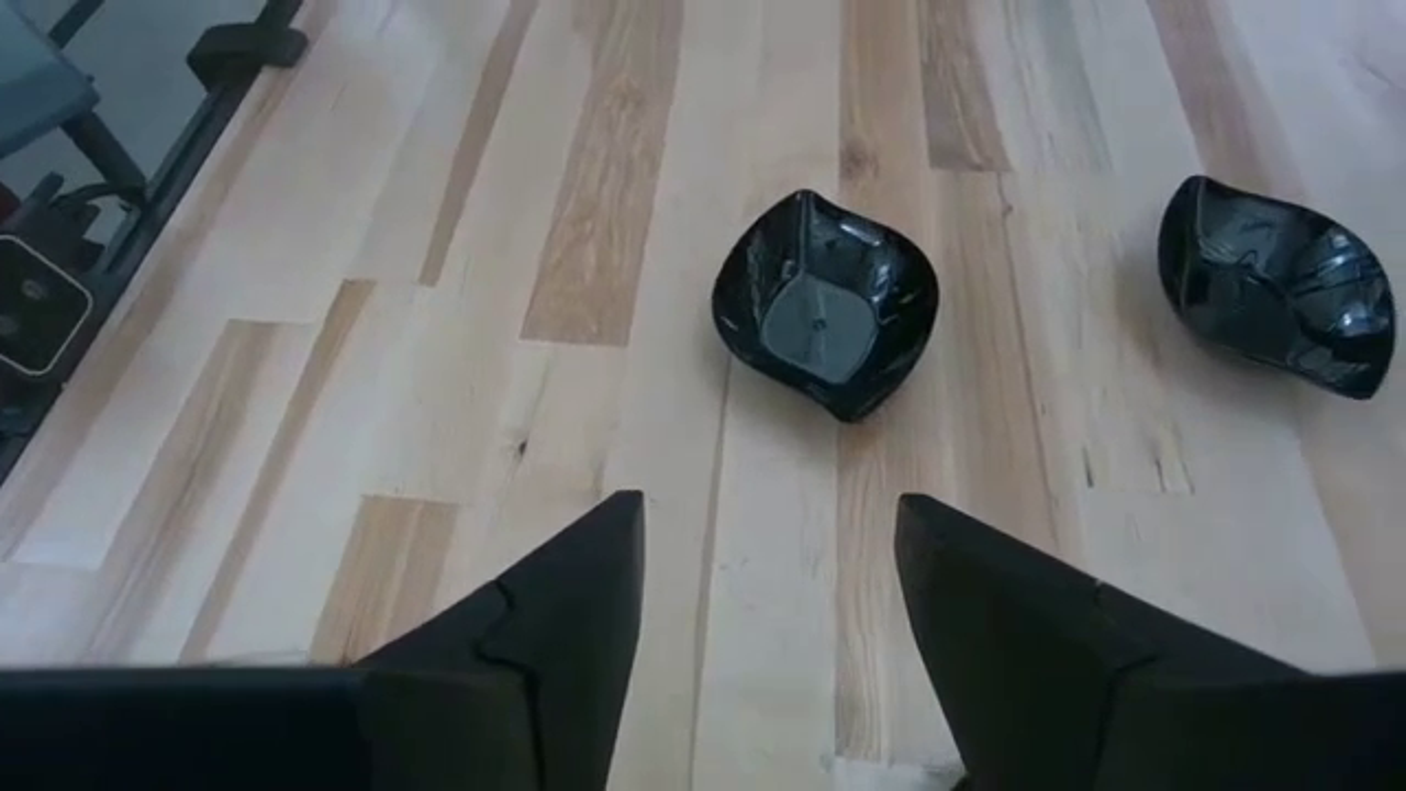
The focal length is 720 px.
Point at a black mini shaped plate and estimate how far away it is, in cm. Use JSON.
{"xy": [827, 284], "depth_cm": 30.4}
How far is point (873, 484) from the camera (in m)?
0.268
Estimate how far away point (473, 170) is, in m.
0.354
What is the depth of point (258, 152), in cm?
36.5
